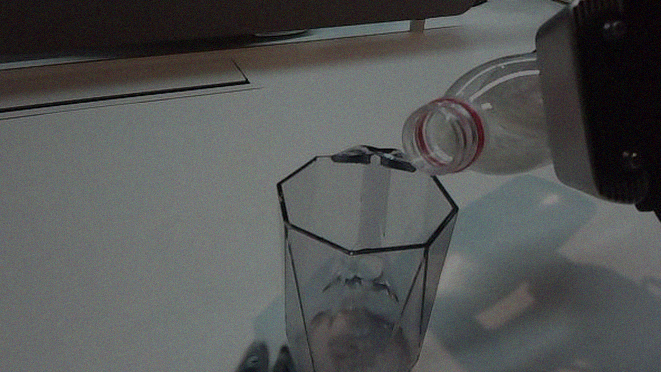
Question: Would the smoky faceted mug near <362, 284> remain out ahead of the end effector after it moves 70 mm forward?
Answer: Yes.

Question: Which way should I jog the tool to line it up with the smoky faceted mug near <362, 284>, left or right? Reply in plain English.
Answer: To line up with the smoky faceted mug near <362, 284>, the gripper must shift right.

